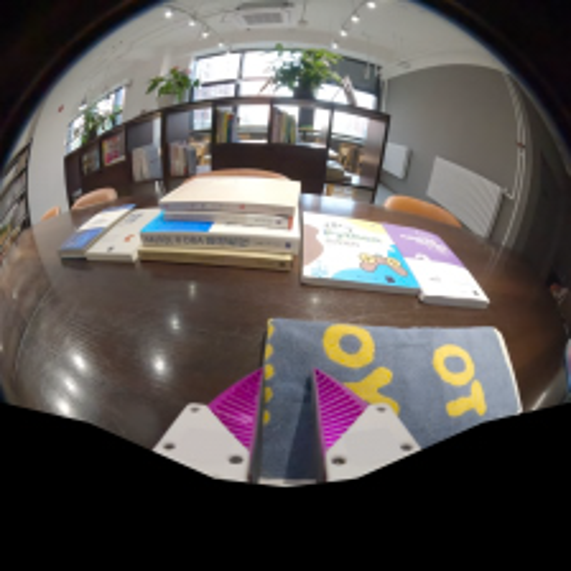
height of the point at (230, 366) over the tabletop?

0mm

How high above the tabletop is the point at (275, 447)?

18mm

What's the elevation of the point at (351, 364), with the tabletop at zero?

16mm

